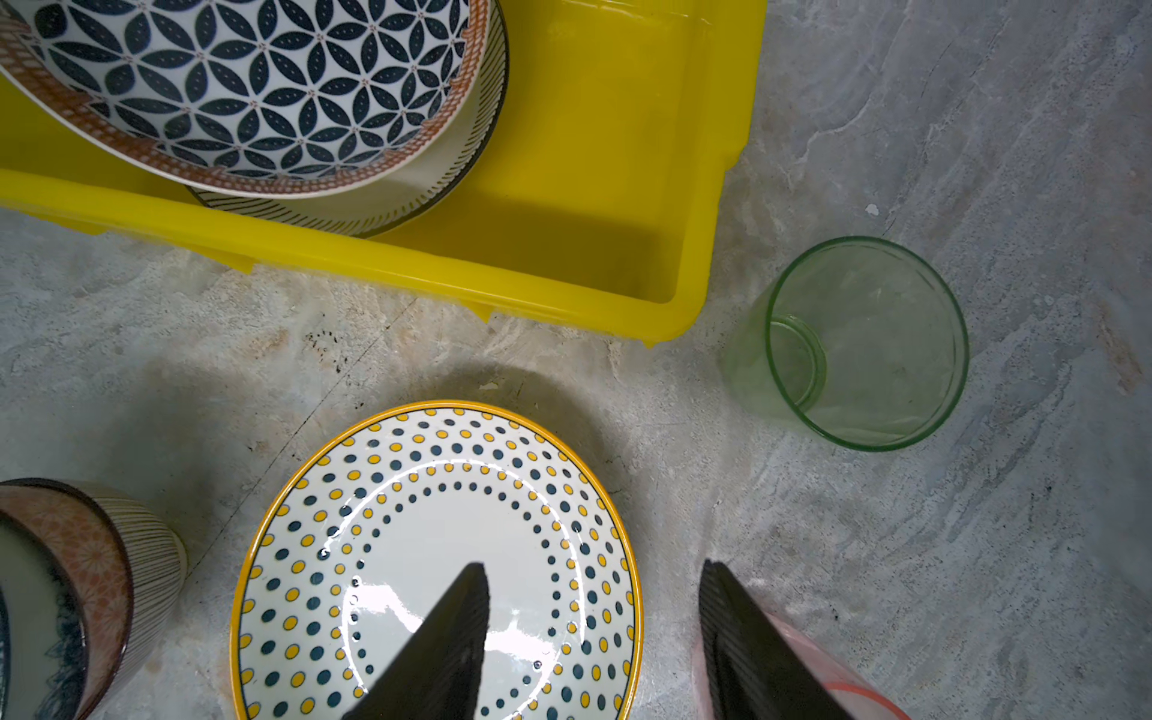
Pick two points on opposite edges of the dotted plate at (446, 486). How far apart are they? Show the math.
Real size: about 19.5 cm
Edges: (246, 558), (633, 561)
Apparent size = sqrt((633 - 246)^2 + (561 - 558)^2) = 387 px
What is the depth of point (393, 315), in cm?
25.7
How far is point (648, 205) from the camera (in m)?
0.263
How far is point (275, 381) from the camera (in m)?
0.251
